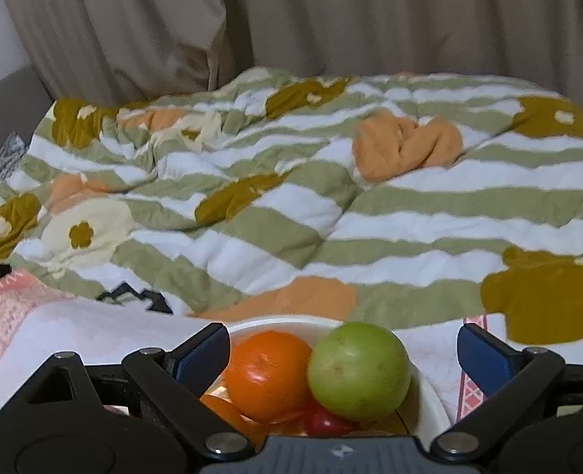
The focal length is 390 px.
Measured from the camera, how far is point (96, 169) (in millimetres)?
985

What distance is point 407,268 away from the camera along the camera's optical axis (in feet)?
1.590

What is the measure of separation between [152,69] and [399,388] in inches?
55.96

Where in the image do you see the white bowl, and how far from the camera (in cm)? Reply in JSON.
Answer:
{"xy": [433, 404], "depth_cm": 18.2}

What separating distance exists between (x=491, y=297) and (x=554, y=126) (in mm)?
535

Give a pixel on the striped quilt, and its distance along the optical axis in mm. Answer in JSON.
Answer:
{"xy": [335, 216], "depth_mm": 662}

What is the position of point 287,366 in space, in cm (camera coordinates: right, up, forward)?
(-0.3, -7.2, 21.1)

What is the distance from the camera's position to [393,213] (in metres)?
0.642

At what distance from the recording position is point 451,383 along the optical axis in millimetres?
224

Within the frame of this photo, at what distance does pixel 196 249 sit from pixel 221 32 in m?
0.828

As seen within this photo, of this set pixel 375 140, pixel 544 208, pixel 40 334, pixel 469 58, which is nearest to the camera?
pixel 40 334

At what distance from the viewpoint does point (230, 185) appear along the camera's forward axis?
0.777m

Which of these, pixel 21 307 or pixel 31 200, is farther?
pixel 31 200

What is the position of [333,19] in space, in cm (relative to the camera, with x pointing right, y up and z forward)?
(11.7, 69.5, 112.5)

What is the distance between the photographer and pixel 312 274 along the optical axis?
1.866ft

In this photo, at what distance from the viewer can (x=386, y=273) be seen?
49.4 cm

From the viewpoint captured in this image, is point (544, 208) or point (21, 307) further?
point (544, 208)

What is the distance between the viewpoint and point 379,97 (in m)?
0.908

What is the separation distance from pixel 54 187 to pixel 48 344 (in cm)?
79.6
